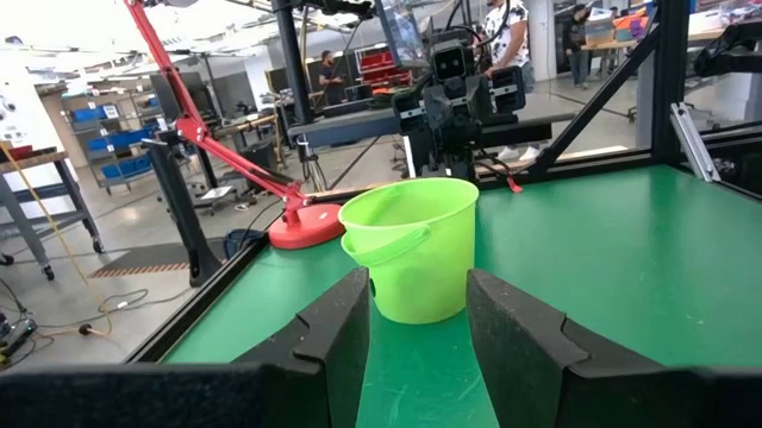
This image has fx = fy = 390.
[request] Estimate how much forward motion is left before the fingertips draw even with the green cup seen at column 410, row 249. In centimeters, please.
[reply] approx. 22.0 cm
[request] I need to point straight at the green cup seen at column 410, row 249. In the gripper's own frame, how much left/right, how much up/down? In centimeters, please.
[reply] 1.2 cm right; 8.9 cm down
